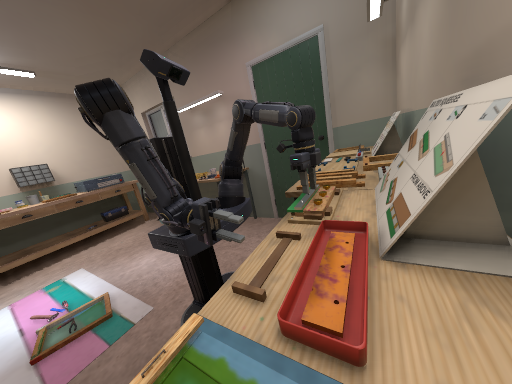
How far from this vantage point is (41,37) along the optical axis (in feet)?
6.752

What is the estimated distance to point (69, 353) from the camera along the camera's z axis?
124.0 cm

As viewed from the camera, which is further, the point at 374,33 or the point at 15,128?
the point at 15,128

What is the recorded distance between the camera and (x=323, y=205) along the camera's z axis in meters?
0.544

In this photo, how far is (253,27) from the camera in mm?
2060

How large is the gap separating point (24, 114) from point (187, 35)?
9.993 feet

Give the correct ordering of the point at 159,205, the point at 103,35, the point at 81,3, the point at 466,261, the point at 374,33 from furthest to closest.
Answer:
the point at 103,35 > the point at 81,3 > the point at 374,33 > the point at 159,205 > the point at 466,261

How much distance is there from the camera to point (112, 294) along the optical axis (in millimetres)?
1755

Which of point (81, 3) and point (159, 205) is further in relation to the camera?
point (81, 3)

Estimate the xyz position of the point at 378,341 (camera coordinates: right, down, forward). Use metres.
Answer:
(0.142, 0.173, 0.213)

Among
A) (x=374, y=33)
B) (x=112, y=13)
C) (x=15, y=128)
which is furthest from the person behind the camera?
(x=15, y=128)

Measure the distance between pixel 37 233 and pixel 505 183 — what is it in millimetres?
5030

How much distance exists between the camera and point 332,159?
151.8 cm

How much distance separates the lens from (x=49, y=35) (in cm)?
205.3

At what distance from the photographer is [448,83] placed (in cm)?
56.9

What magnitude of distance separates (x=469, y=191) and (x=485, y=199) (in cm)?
2.4

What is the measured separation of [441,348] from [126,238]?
386.6cm

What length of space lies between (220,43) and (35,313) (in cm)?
345.0

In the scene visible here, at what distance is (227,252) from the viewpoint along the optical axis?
6.809ft

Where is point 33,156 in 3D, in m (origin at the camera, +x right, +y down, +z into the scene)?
(-3.740, -0.597, 3.093)

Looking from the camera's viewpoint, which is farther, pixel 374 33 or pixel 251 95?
pixel 251 95

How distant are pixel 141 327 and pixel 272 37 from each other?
291.8 cm

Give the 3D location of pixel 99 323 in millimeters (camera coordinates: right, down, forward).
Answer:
(-1213, 1019, 1426)
